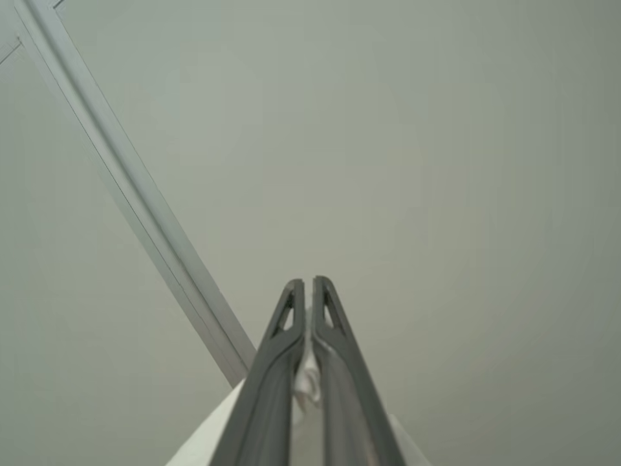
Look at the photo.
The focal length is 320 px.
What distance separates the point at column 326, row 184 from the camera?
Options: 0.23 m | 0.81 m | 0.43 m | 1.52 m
0.43 m
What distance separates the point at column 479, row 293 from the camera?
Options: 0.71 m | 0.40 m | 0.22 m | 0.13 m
0.40 m
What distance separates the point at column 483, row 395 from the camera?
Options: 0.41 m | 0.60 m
0.41 m
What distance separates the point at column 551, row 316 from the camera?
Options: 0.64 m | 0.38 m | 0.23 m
0.38 m
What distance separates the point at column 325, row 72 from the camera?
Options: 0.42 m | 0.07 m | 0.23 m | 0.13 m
0.42 m
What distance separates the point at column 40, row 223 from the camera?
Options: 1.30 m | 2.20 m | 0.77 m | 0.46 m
0.46 m
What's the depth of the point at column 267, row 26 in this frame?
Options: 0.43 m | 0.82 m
0.43 m
